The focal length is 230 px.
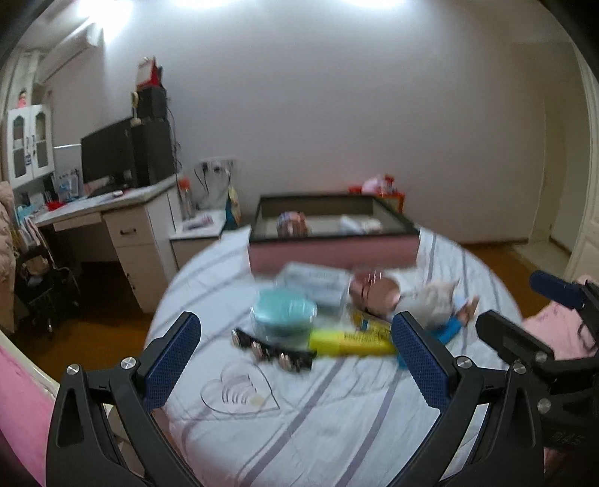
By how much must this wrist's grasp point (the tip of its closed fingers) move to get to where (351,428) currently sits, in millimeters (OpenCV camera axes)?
(46, 109, 6)

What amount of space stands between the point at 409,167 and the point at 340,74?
806 mm

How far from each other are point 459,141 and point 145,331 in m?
2.578

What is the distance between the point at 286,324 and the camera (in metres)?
0.218

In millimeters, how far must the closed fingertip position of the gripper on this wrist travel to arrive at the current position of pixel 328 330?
131

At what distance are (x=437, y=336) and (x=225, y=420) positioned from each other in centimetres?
22.3

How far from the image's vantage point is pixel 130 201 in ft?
2.848

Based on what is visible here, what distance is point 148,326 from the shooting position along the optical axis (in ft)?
3.599

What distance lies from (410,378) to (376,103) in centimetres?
156.3

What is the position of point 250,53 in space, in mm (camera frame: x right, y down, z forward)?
(-265, -1190, 1033)

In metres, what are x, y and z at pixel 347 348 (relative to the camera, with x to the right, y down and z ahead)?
(0.053, 0.099, 0.206)

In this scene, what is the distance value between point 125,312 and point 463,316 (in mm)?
1662

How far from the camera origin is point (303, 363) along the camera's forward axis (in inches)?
7.63

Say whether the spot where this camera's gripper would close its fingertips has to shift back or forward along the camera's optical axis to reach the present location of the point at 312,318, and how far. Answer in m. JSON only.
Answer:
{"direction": "forward", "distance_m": 0.100}

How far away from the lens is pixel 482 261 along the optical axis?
158.2 centimetres

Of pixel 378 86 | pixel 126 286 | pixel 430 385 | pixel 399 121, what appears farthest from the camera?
pixel 126 286

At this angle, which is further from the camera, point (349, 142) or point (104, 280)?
point (104, 280)

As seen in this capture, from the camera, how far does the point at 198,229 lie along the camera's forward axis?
3.958ft

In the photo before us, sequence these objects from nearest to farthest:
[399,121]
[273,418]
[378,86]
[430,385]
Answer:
[430,385]
[273,418]
[378,86]
[399,121]

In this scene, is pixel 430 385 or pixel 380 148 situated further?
pixel 380 148

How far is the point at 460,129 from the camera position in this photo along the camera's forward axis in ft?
4.282

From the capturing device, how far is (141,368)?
2.37 inches

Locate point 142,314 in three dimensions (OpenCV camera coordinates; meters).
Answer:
(-0.956, 0.426, 1.183)

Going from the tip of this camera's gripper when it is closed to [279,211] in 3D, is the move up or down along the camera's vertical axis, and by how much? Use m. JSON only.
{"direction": "up", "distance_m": 0.117}

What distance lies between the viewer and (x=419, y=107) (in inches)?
48.92

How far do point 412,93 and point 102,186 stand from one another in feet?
7.573
